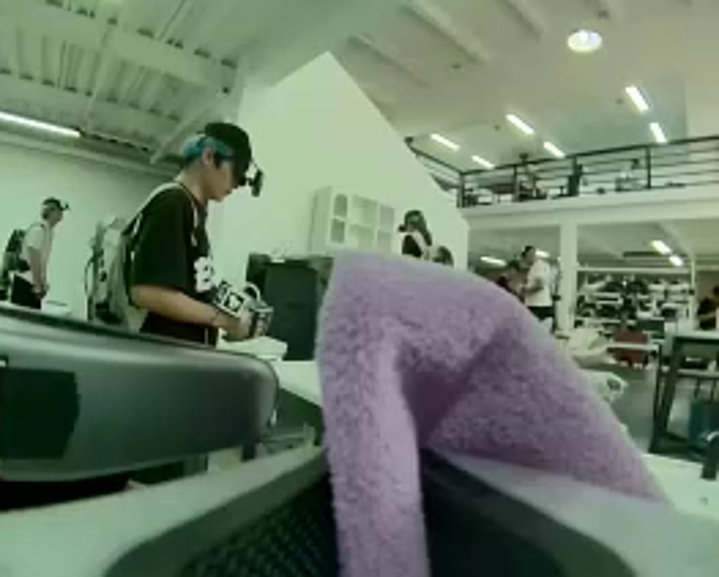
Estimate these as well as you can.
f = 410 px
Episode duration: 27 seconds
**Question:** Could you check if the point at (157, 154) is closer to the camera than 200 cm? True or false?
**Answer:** false

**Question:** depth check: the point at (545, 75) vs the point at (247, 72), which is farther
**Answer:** The point at (545, 75) is the more distant one.

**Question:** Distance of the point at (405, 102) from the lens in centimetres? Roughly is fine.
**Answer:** About 519 cm.

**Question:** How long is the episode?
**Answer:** 27 seconds

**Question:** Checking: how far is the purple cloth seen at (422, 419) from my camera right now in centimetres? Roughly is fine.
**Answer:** Approximately 10 cm.

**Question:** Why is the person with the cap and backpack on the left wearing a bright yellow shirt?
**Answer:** The shirt on the person nearest the camera is black, not yellow.

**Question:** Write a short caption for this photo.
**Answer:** Fuzzy cloth in a busy workshop

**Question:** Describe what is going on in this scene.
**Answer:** A fuzzy purple cloth hangs close to the camera in a large, bright indoor workspace. Nearby, a person in a dark cap and black T-shirt is looking down and holding a device. Other people stand further back, and there is a railed upper level on the right.

